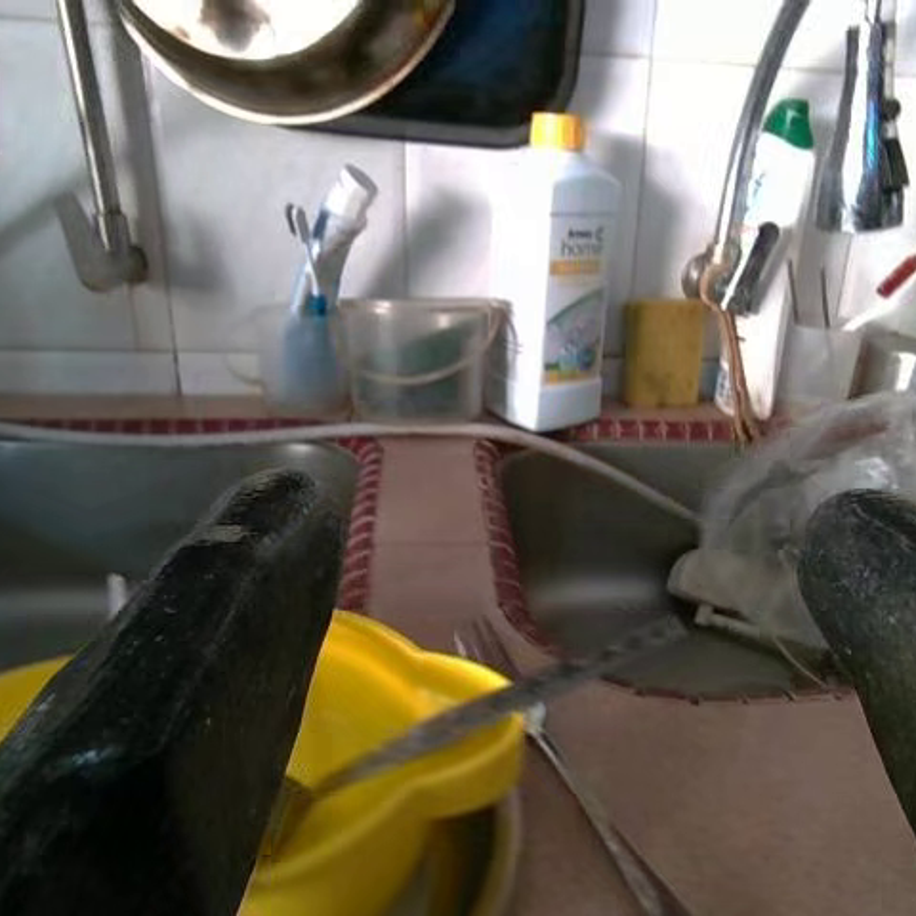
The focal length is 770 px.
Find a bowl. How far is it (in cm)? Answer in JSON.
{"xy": [348, 859], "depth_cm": 16.5}
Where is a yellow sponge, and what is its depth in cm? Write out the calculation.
Location: (665, 329)
Opposite edges: (663, 406), (666, 301)
Span in pixels = sqrt((666 - 663)**2 + (406 - 301)**2) = 105 px
Real span ~ 8.9 cm
Distance from the camera = focal length * real span / span in pixels = 770 * 8.9 / 105 = 65.3 cm
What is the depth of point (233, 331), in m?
0.634
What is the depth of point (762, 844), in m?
0.243
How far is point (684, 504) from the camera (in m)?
0.632
